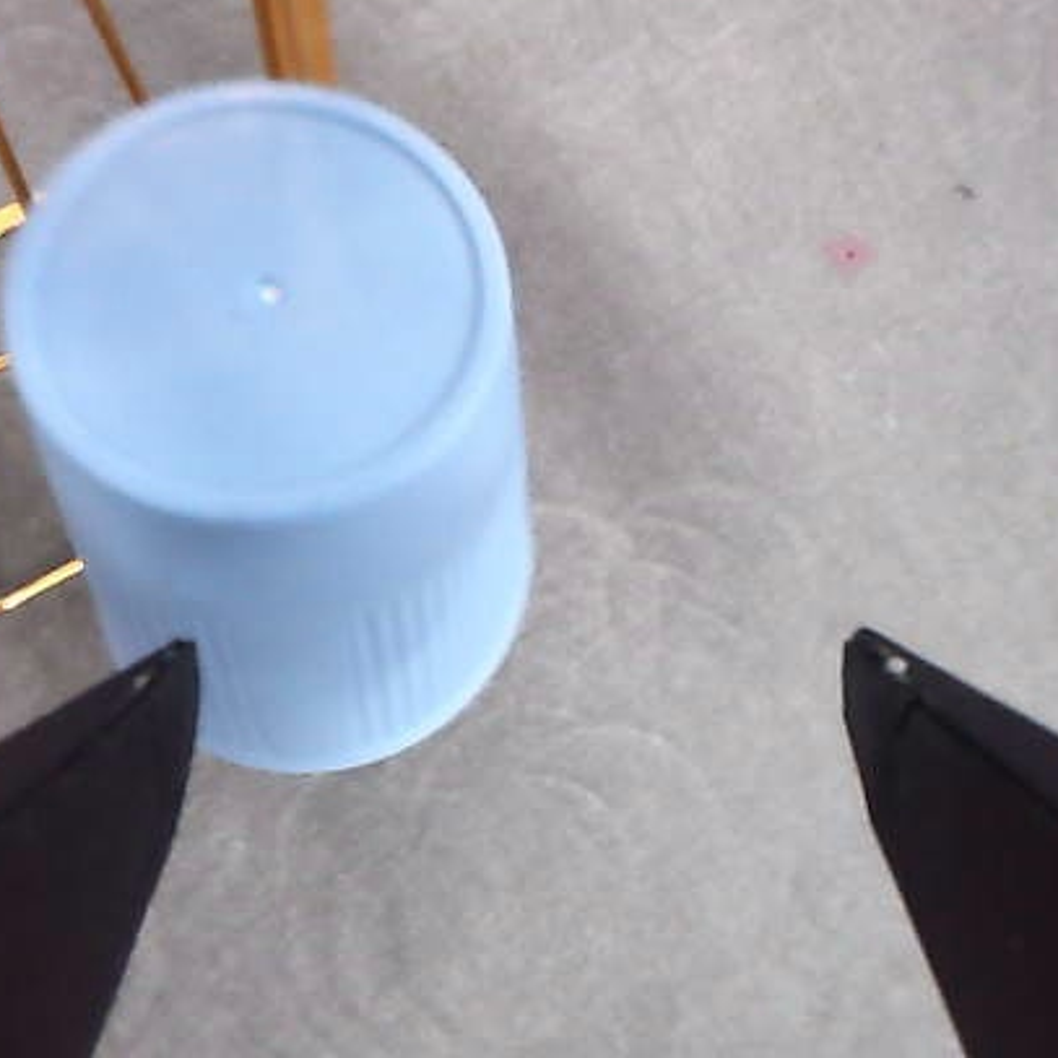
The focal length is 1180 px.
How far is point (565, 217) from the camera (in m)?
0.307
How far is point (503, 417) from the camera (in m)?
0.152
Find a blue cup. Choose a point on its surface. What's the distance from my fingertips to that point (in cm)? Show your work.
Where the fingertips would meet: at (522, 673), depth: about 13.3 cm
Blue cup: at (258, 323), depth: about 13.6 cm
Ahead = object depth - fingertip depth = 13.6 - 13.3 = 0.3 cm
Right of the fingertips: about -3.0 cm
Down from the fingertips: about -4.0 cm
Distance = sqrt(ahead^2 + right^2 + down^2) = sqrt(0.3^2 + (-3.0)^2 + (-4.0)^2) = 5.0 cm
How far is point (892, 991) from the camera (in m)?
0.260
